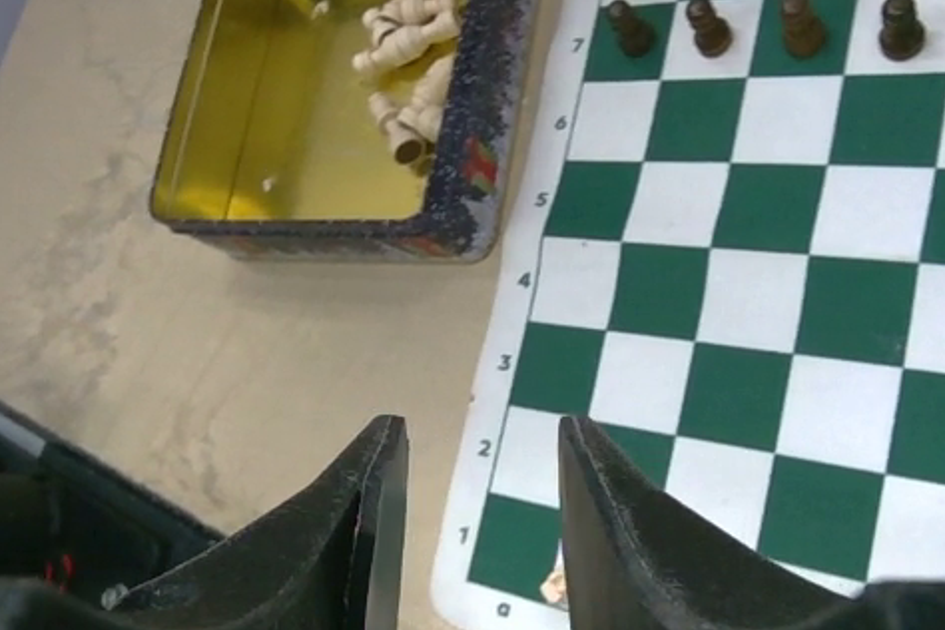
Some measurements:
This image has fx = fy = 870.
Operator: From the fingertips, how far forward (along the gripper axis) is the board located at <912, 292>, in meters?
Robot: 0.119
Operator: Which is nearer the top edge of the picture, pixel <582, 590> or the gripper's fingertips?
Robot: the gripper's fingertips
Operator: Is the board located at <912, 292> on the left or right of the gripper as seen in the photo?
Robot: right
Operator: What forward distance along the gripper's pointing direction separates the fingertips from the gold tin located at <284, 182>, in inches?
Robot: 10.7
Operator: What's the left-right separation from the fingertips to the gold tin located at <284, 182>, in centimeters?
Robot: 10.7 left
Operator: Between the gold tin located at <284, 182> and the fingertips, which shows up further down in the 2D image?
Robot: the fingertips
